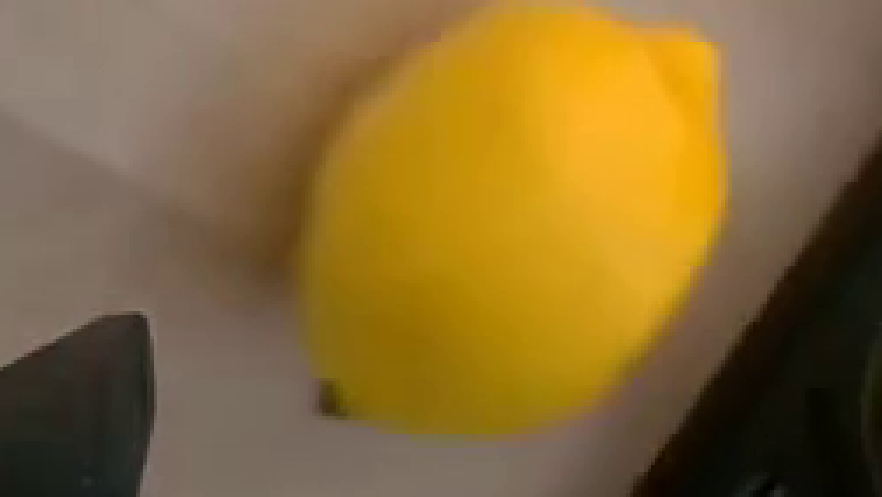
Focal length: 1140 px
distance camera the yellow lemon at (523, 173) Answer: around 15.5 cm
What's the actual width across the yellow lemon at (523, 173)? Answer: around 5.8 cm
